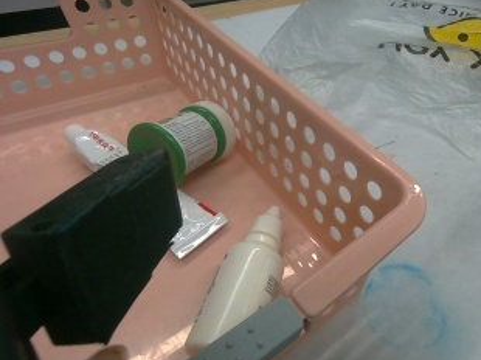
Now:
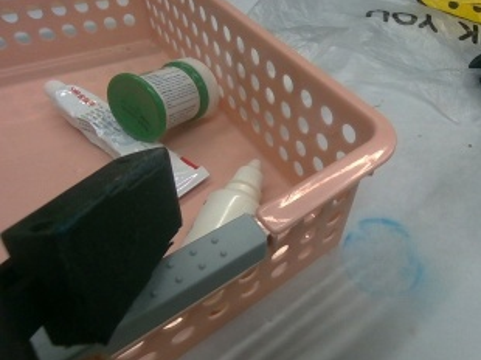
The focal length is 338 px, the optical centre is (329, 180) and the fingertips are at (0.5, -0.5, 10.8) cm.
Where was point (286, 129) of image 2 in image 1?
[306, 177]
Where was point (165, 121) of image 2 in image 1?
[184, 169]
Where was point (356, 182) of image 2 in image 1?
[390, 251]
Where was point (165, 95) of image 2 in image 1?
[184, 143]
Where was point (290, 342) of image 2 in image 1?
out of view
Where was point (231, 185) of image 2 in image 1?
[252, 236]
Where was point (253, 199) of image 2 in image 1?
[274, 251]
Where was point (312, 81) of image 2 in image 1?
[335, 136]
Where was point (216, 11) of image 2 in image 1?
[235, 60]
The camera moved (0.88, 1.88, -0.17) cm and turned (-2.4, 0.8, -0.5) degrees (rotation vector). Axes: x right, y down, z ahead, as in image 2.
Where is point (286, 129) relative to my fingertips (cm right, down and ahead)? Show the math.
Match in image 1: (306, 177)
Lens distortion: small
Corrected for the turn = (306, 177) rotated by (2.4, -0.8, 0.5) degrees = (301, 163)
Disparity in y = 163 − 129 = 34 px
Pixels from centre = 163 − 180 = -17 px
Depth = (focal length × move down − pixels from centre × move ahead) / disparity = (338 × 1.88 − (-17) × (-0.17)) / 34 = (635.44 − 2.89) / 34 = 632.55 / 34 = 18.6 cm
Right of the camera = (x − centre x) × depth / focal length = (286 − 329) × 18.6 / 338 = -2.4 cm
Down from the camera = (y − centre y) × depth / focal length = (129 − 180) × 18.6 / 338 = -2.8 cm
From the fingertips = (right, down, depth) − fingertips = (-2.4, -2.8, 18.6) − (0.5, -0.5, 10.8) = (-2.9, -2.3, 7.8) cm
Between the fingers? no
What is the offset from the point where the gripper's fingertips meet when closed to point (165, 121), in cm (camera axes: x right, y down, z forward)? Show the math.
Match in image 1: (184, 169)
Lens distortion: small
Corrected for the turn = (184, 169) rotated by (2.4, -0.8, 0.5) degrees = (178, 153)
Disparity in y = 153 − 121 = 32 px
Pixels from centre = 153 − 180 = -27 px
Depth = (focal length × move down − pixels from centre × move ahead) / disparity = (338 × 1.88 − (-27) × (-0.17)) / 32 = (635.44 − 4.59) / 32 = 630.85 / 32 = 19.7 cm
Right of the camera = (x − centre x) × depth / focal length = (165 − 329) × 19.7 / 338 = -9.6 cm
Down from the camera = (y − centre y) × depth / focal length = (121 − 180) × 19.7 / 338 = -3.4 cm
From the fingertips = (right, down, depth) − fingertips = (-9.6, -3.4, 19.7) − (0.5, -0.5, 10.8) = (-10.1, -2.9, 8.9) cm
Between the fingers? no
